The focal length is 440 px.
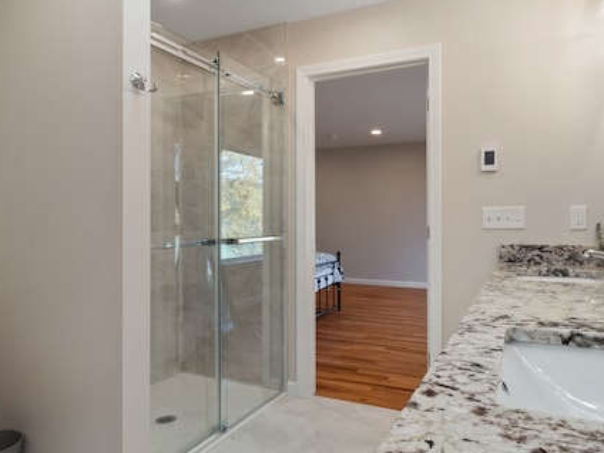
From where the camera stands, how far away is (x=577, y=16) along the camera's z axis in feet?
7.16

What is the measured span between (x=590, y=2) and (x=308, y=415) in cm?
269

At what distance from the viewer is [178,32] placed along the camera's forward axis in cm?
313

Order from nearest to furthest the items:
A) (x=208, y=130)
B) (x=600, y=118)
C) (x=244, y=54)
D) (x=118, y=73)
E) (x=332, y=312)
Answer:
(x=118, y=73) → (x=600, y=118) → (x=208, y=130) → (x=244, y=54) → (x=332, y=312)

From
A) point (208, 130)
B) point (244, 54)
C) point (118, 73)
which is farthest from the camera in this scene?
point (244, 54)

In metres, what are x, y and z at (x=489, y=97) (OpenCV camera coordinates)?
(1.03, -0.70, 2.36)

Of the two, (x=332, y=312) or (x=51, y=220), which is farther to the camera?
(x=332, y=312)

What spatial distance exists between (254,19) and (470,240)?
1954mm

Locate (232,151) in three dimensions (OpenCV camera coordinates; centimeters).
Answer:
(-42, -46, 270)

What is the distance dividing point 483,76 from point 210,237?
5.84ft

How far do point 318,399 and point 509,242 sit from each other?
1.52 meters

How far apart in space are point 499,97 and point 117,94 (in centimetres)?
189

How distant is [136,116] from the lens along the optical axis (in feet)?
5.63

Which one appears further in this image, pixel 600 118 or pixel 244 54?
pixel 244 54

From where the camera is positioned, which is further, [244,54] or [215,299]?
[244,54]

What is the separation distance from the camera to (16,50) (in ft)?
6.47

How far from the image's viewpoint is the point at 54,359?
72.3 inches

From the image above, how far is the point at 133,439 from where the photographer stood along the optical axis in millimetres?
1701

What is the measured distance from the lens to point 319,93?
183 inches

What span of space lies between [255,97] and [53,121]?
1.31 meters

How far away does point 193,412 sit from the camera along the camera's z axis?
2.39m

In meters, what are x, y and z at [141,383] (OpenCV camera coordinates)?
(-0.62, 0.62, 1.74)

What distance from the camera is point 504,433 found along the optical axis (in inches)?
20.1
